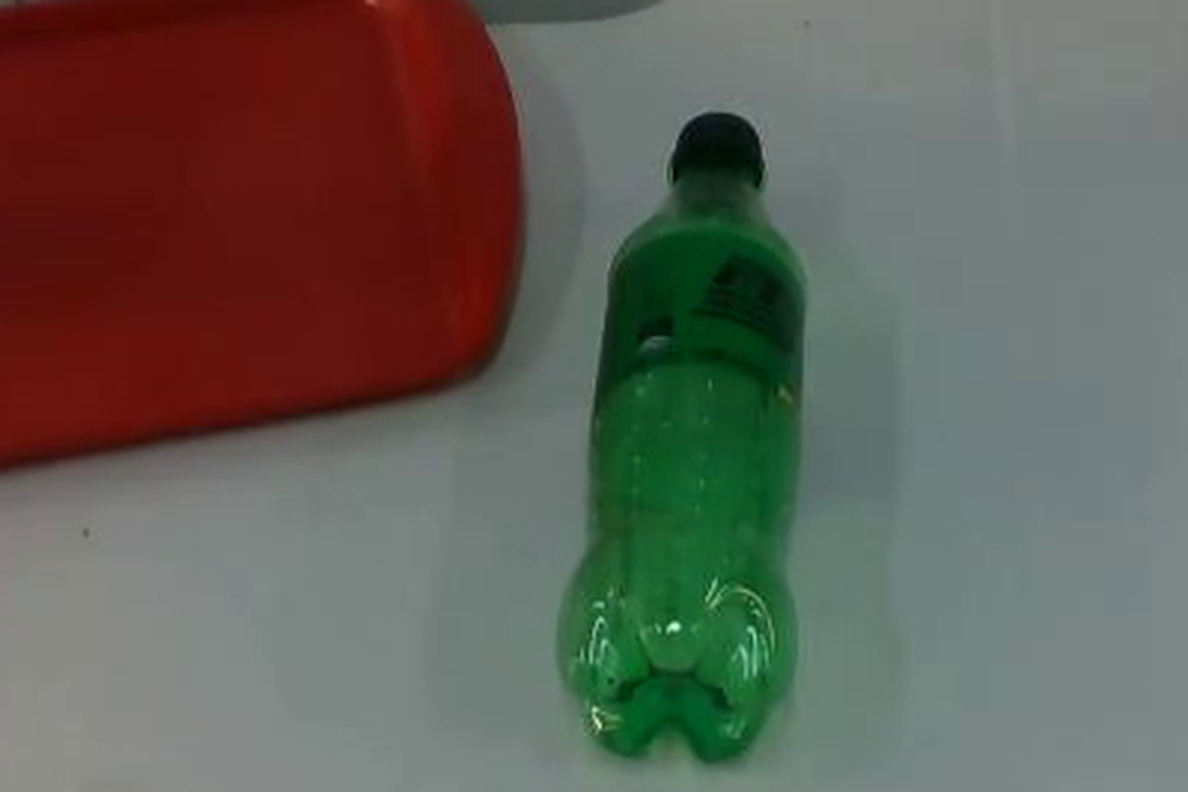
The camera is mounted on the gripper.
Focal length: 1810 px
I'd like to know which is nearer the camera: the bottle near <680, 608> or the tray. When the bottle near <680, 608> and the tray are compared by distance to the camera, the closer is the bottle.
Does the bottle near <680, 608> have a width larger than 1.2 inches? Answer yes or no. yes
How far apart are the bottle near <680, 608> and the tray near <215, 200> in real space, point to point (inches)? The actual distance between the bottle near <680, 608> and the tray near <215, 200> is close to 11.8 inches.
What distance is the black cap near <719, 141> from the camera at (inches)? The black cap near <719, 141> lies at roughly 23.4 inches from the camera.
